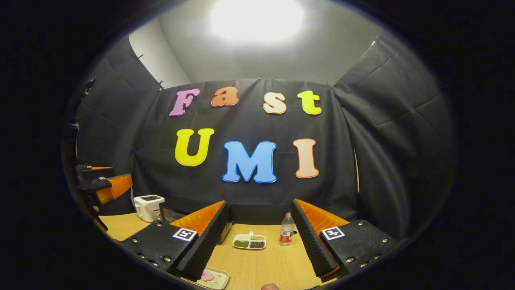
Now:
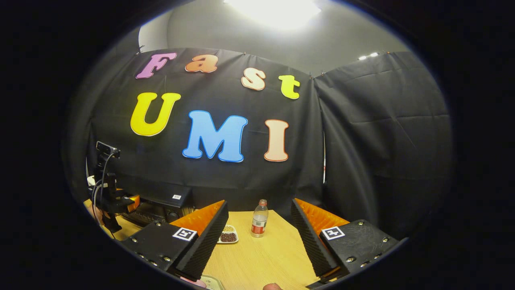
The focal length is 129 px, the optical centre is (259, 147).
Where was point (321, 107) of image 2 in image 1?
[345, 116]
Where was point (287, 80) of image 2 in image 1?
[306, 96]
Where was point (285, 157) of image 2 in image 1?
[316, 172]
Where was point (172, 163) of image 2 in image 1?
[214, 187]
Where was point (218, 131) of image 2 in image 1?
[251, 157]
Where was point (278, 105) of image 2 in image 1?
[302, 124]
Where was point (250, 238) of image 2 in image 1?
[276, 246]
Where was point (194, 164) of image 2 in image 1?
[233, 187]
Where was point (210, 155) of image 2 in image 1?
[246, 178]
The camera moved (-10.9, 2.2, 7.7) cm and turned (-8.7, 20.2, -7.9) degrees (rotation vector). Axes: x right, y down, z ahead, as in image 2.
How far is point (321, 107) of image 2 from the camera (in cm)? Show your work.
Match in image 1: (345, 116)
Lens distortion: too large to triangulate
Depth: about 99.9 cm
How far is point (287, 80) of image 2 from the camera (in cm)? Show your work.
Match in image 1: (306, 96)
Lens distortion: too large to triangulate
Depth: about 97.0 cm
